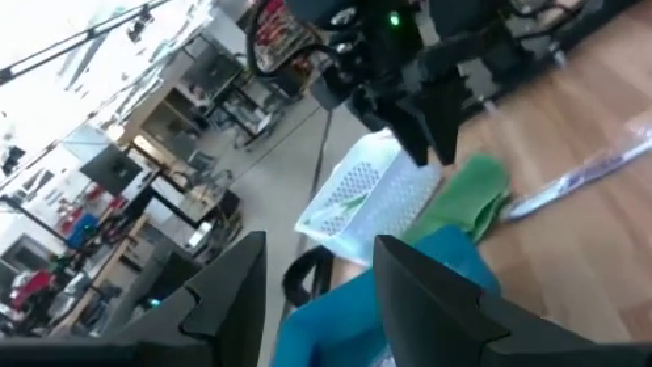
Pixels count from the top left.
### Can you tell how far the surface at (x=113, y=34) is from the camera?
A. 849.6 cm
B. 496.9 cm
B.

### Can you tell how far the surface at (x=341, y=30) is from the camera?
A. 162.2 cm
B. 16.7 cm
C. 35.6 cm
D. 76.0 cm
C.

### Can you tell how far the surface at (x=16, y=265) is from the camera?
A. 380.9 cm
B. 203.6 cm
A.

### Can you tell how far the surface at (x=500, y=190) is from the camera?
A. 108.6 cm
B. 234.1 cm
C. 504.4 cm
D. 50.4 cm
D.

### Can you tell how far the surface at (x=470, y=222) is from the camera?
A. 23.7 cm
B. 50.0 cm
B.

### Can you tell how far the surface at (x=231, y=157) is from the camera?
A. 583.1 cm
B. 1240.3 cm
A.

